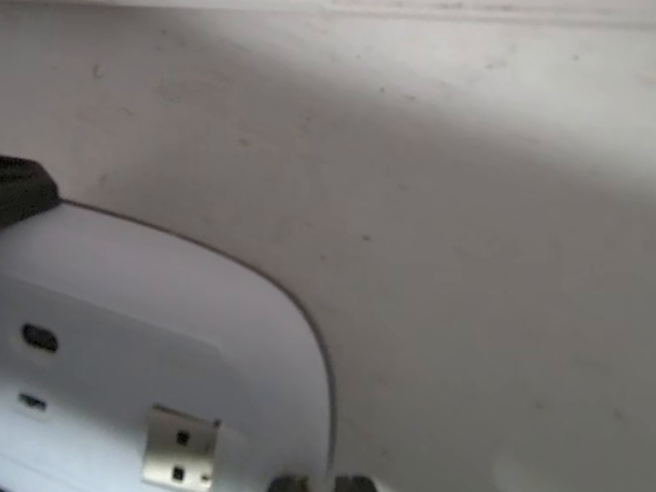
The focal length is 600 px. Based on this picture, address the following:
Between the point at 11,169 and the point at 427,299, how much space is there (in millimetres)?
79

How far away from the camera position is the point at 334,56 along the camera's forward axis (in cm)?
10.5

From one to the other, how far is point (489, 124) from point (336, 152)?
2.7 cm

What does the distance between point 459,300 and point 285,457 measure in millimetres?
36

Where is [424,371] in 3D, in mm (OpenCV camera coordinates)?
(17, 20, 107)

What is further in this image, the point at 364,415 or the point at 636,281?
the point at 364,415

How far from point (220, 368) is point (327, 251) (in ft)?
0.093

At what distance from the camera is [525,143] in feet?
0.308

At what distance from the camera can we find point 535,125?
0.304 feet

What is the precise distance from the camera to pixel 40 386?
105 mm

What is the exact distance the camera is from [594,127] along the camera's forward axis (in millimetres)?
89

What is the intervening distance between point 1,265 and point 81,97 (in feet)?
0.144

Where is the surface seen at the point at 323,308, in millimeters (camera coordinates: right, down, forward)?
(-1, 10, 114)

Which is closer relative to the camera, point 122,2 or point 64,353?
point 64,353

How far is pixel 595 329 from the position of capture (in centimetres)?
9.4

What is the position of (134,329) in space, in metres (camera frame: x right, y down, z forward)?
(-0.031, 0.012, 0.099)

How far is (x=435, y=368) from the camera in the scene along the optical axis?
10.6cm

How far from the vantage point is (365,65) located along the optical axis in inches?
4.06

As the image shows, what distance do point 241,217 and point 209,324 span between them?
2.7cm

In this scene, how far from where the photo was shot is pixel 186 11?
118 mm

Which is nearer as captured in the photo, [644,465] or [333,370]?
[644,465]
